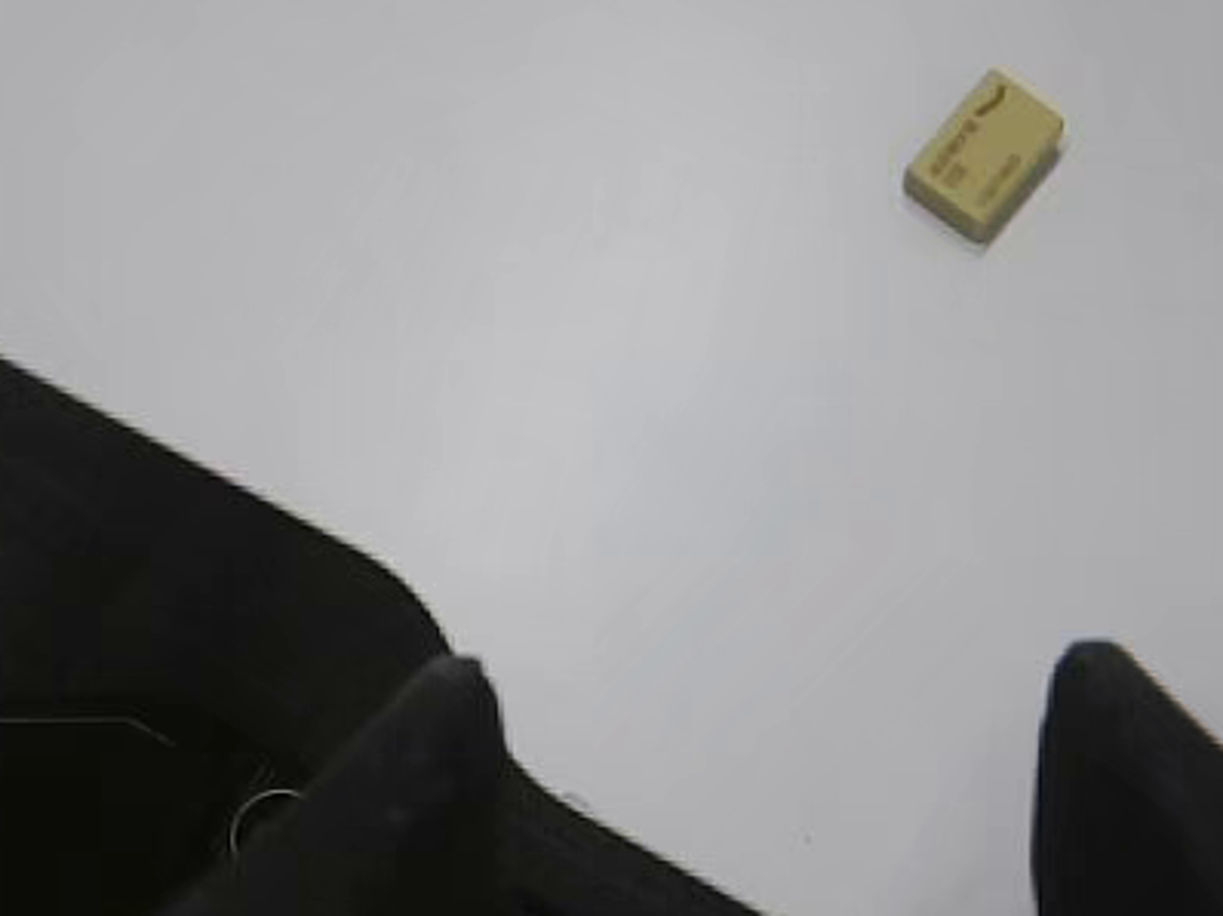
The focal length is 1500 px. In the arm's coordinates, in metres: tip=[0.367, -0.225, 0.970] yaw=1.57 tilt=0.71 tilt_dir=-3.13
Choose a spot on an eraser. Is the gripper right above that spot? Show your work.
Eraser: pixel (997, 146)
Where the gripper would land: (781, 837)
Gap right in the image ≈ 0.050 m
Gap up in the image ≈ 0.146 m
Image right, in the arm's axes = (cos(yaw), sin(yaw)) = (cos(1.57), sin(1.57)) = (0.001, 1.000)
Image up, in the arm's axes = (-sin(yaw), cos(yaw)) = (-1.000, 0.001)
Move = gap right · image right + gap up · image up = 0.050 · (0.001, 1.000) + 0.146 · (-1.000, 0.001) = (-0.146, 0.050) m
Goal = tip + move = (0.367, -0.225) + (-0.146, 0.050) = (0.221, -0.175) m
Length of the move = √((-0.146)² + 0.050²) = 0.154 m
Lined up (within 0.02 m)? 0.154 ≥ 0.02, so no
